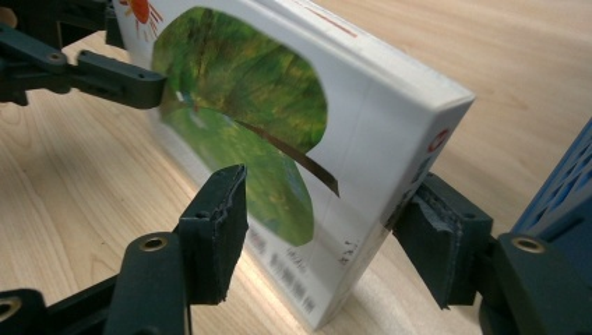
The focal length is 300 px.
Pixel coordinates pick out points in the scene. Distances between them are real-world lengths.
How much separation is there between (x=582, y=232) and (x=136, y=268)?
0.127 m

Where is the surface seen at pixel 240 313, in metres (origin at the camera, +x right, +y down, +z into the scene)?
(-0.029, 0.077, 0.159)

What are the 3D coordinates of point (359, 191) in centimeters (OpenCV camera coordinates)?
(1.7, 0.6, 7.8)

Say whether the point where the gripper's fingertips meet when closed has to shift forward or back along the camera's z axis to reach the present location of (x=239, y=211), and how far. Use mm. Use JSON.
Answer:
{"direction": "back", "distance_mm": 26}

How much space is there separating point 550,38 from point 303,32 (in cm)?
30.5

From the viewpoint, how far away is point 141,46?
0.173 meters

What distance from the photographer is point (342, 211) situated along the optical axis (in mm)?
85

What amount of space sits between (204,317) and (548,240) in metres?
0.156

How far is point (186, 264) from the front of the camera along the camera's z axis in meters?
0.070

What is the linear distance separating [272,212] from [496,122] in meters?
0.186

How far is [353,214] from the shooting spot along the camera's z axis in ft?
0.270

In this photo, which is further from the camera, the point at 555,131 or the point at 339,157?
the point at 555,131

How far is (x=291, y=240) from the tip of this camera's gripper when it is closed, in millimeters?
36

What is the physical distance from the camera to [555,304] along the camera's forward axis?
0.050m

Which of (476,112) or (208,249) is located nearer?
(208,249)

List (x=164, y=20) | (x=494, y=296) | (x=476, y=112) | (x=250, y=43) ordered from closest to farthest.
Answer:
(x=494, y=296)
(x=250, y=43)
(x=164, y=20)
(x=476, y=112)

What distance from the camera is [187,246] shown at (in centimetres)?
6.9

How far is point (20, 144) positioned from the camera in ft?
0.839

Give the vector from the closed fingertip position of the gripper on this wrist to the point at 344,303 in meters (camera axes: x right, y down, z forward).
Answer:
(0.016, 0.063, 0.041)

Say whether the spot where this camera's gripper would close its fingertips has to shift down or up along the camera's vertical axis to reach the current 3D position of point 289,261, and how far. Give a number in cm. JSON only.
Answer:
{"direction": "down", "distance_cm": 3.8}

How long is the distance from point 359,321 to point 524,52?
0.263 meters

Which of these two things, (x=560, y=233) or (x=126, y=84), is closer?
(x=560, y=233)

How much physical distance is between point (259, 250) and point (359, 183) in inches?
4.04

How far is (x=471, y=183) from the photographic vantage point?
190 mm

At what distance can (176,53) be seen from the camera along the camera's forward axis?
0.487 feet

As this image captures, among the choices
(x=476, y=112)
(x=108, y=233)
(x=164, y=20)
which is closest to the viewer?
(x=164, y=20)

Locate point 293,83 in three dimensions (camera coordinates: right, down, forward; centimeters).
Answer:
(0.0, -2.7, 9.9)
